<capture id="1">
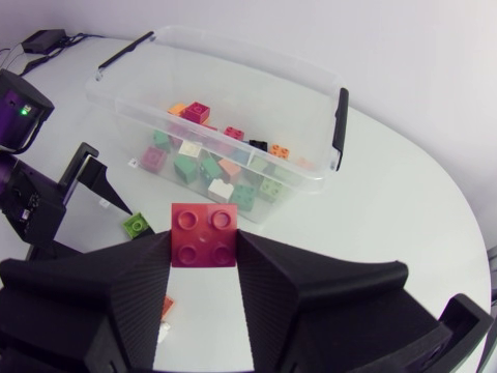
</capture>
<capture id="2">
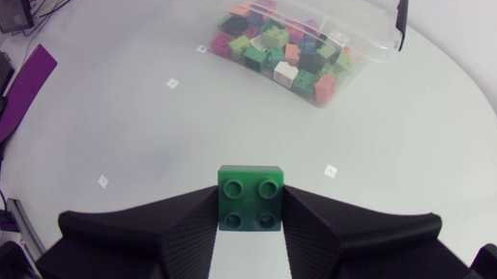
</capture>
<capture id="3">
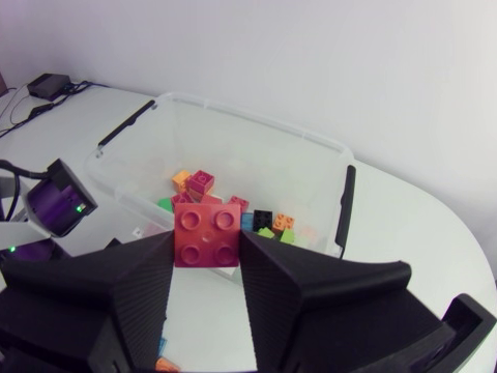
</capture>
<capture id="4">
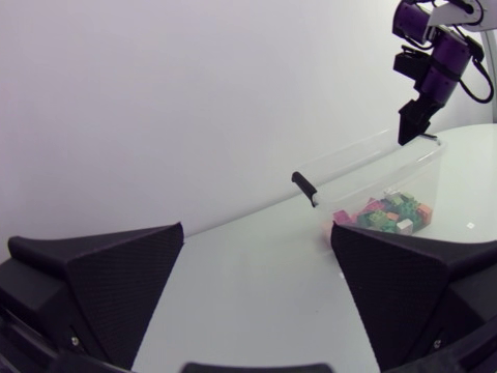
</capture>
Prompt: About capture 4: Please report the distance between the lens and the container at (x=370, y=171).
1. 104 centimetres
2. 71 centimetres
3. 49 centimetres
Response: 3.

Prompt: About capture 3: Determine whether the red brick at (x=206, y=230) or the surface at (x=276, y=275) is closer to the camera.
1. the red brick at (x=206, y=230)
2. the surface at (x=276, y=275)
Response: 2.

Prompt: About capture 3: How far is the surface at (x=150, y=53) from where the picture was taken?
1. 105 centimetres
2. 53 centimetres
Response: 2.

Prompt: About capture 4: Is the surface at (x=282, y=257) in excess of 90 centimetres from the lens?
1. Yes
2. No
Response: 2.

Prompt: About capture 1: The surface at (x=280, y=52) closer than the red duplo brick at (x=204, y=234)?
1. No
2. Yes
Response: 1.

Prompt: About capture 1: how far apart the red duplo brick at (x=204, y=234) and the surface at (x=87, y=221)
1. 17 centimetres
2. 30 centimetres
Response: 2.

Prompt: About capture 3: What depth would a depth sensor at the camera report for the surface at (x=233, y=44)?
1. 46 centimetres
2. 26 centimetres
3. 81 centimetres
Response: 1.

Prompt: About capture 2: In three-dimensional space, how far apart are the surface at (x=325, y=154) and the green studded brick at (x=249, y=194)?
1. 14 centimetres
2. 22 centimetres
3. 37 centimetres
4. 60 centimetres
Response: 2.

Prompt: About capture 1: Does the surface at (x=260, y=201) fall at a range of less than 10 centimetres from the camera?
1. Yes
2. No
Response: 2.

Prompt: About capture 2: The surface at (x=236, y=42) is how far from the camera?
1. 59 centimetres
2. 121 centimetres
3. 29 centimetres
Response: 3.

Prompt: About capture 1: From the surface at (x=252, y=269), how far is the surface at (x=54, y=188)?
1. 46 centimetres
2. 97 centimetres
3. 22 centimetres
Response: 3.

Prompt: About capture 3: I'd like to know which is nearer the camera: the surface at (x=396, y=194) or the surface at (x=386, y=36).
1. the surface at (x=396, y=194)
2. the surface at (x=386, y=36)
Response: 2.

